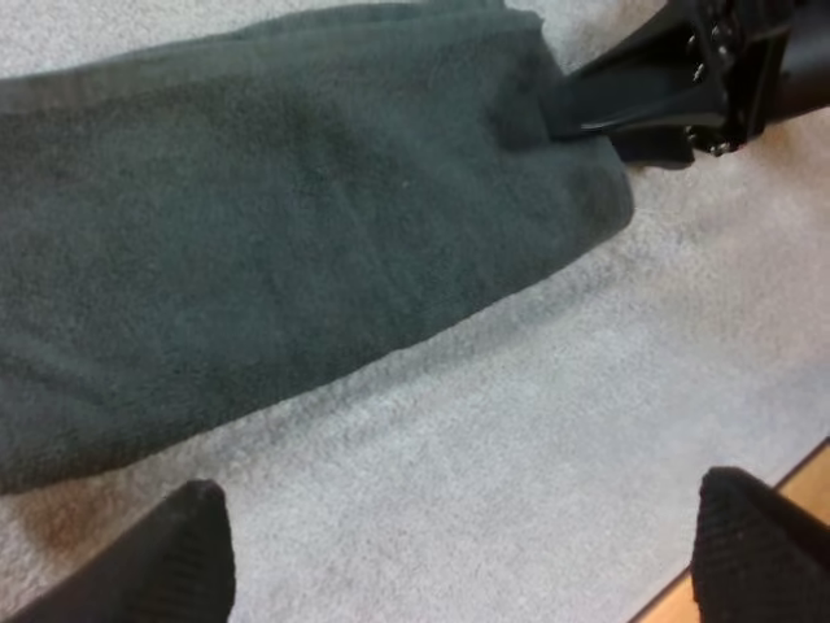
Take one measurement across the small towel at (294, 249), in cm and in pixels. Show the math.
Physical span: about 14.9 cm
Endpoints: (245, 31), (324, 381)
Apparent span = sqrt((324 - 245)^2 + (381 - 31)^2) = 359 px
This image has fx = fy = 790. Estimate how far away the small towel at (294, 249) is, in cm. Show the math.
Depth = focal length * physical span / apparent span = 790 * 14.9 / 359 = 32.8 cm
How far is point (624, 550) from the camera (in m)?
0.377
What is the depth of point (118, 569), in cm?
7.4
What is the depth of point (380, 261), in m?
0.336
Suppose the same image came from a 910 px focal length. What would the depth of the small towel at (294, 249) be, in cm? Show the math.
Depth = focal length * physical span / apparent span = 910 * 14.9 / 359 = 37.8 cm
